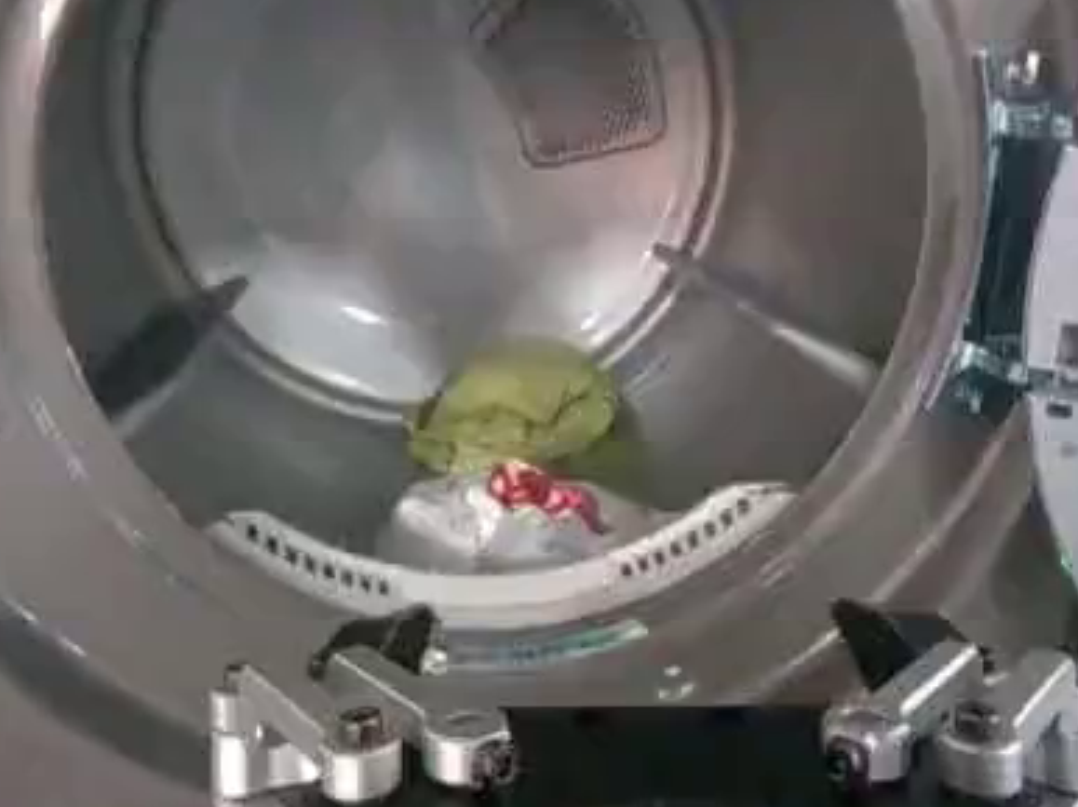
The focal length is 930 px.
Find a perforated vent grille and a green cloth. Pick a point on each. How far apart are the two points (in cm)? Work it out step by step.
Perforated vent grille: pixel (571, 60), depth ≈ 12.7 cm
Green cloth: pixel (529, 403), depth ≈ 11.7 cm
Difference in the image plane ≈ 4.7 cm
Depth difference = 12.7 − 11.7 = 1.0 cm
Total distance = √(difference in the image plane² + depth difference²) = √(4.7² + 1.0²) = 4.8 cm
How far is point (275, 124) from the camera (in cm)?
12.7
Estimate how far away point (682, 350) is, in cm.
12.0
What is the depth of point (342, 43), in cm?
12.6
